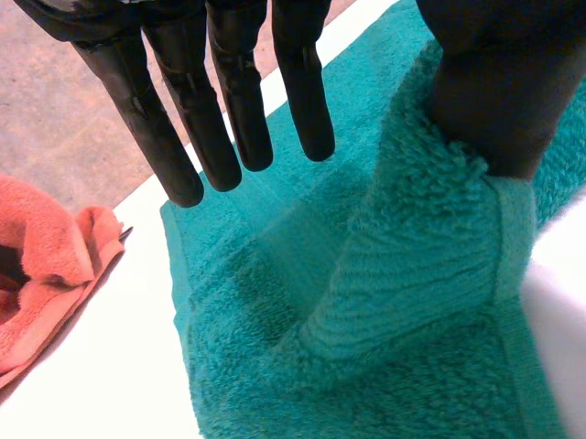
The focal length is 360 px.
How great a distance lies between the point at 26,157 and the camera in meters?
0.54

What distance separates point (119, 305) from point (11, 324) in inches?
3.20

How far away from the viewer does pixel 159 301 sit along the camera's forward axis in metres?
0.25

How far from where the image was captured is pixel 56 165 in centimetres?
55.5

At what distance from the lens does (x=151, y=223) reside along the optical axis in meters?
0.38

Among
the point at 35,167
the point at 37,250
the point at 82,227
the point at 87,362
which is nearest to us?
the point at 87,362

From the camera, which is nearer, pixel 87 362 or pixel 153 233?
pixel 87 362

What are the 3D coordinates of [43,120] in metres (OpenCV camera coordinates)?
(-0.372, -0.152, 0.529)

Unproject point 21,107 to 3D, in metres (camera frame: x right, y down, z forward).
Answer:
(-0.394, -0.167, 0.515)

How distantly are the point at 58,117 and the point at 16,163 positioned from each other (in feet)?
0.30

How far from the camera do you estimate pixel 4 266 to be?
344 millimetres

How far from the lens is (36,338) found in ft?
0.91

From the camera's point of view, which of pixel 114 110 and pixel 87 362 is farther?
pixel 114 110

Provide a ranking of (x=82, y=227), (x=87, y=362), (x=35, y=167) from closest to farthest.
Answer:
(x=87, y=362)
(x=82, y=227)
(x=35, y=167)

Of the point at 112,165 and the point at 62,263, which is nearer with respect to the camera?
the point at 62,263

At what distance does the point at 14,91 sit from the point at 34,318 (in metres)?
0.40

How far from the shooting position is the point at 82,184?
57.8cm

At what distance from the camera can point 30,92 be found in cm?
51.2

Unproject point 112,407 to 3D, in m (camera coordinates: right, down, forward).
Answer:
(-0.100, 0.102, 0.195)

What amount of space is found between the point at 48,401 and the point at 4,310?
145mm

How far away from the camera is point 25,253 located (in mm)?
307

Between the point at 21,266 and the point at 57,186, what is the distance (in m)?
0.26

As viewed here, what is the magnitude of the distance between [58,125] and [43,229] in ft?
1.01
